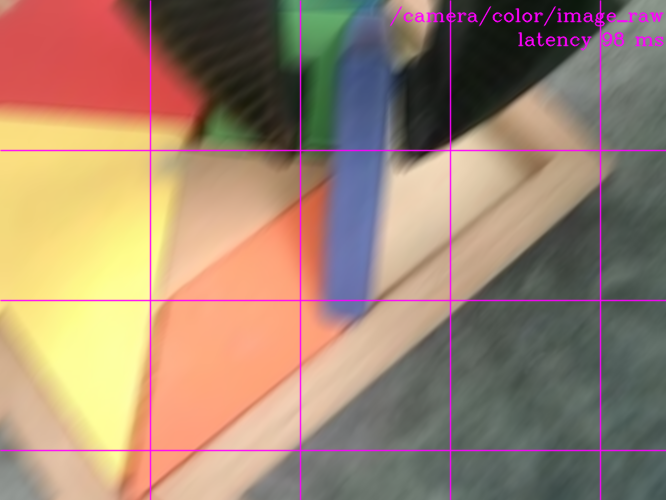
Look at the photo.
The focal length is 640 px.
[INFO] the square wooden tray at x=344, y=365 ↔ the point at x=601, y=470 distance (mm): 53
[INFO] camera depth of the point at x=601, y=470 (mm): 120
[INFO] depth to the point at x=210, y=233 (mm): 130
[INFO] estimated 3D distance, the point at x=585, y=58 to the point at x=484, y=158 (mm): 37
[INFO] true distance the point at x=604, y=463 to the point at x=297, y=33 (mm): 107
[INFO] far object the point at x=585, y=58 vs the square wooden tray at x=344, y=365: point at x=585, y=58
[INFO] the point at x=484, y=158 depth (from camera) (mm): 138
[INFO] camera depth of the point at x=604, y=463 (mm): 121
